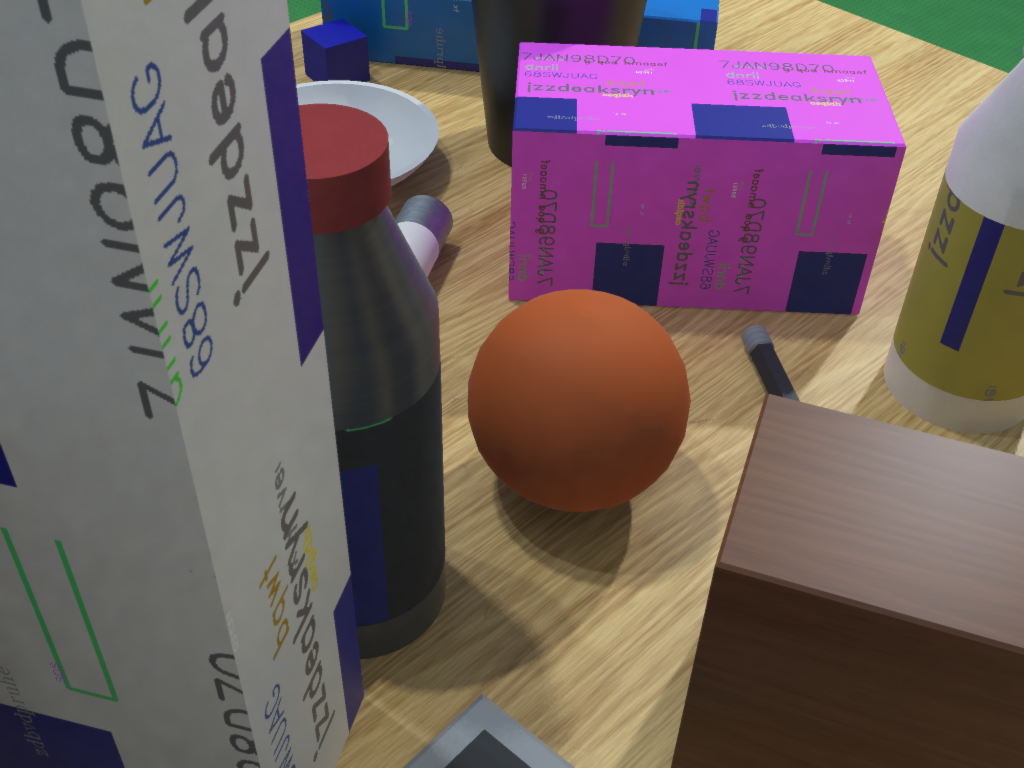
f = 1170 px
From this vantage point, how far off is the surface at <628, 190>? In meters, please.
0.406
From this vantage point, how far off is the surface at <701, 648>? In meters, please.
0.260
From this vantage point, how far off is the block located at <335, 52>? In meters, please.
0.545
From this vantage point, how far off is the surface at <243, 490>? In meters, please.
0.202
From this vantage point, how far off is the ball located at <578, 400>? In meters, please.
0.319
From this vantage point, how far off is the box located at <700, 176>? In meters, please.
0.401
